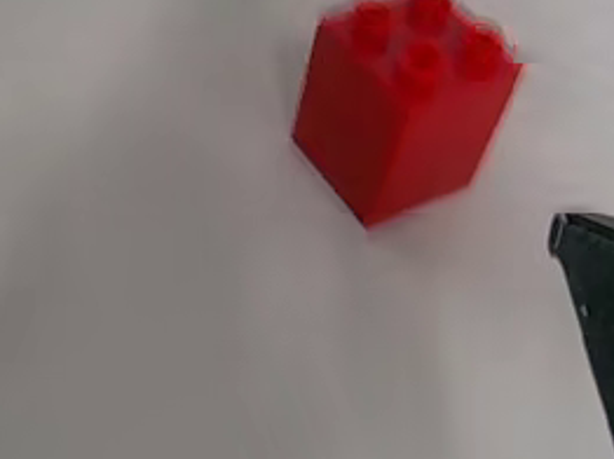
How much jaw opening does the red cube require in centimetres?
About 4.7cm
